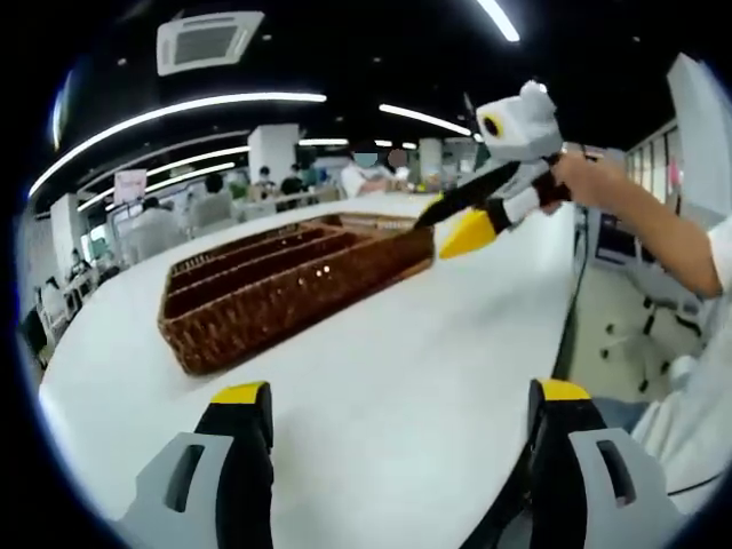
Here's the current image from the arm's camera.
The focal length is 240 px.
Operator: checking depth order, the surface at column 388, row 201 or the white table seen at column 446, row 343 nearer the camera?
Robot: The white table seen at column 446, row 343
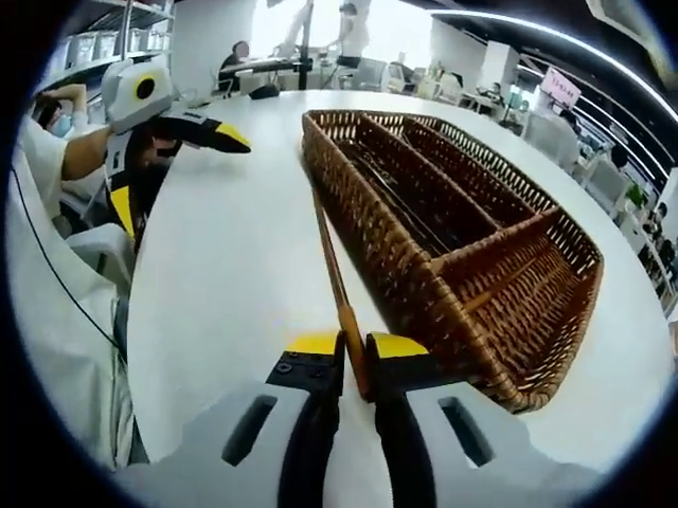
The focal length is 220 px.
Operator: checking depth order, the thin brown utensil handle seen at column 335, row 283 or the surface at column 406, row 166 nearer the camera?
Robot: The thin brown utensil handle seen at column 335, row 283
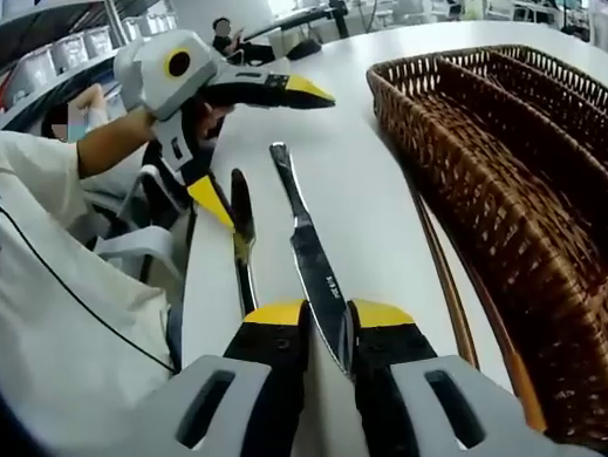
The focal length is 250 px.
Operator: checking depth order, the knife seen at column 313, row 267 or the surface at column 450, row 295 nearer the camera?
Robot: The surface at column 450, row 295
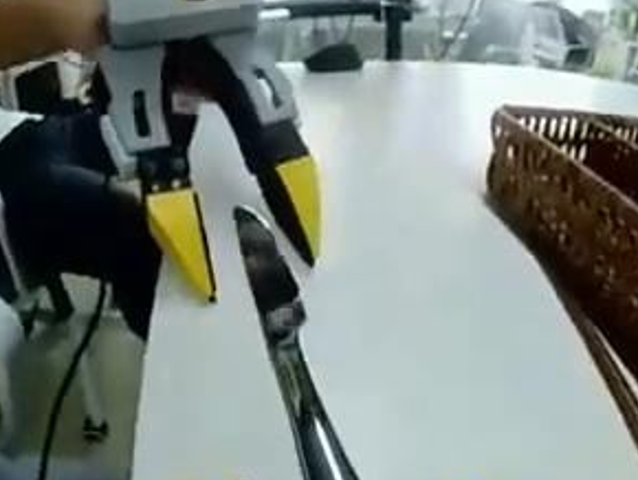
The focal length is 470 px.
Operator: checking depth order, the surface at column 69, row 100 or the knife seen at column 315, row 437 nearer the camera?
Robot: The knife seen at column 315, row 437
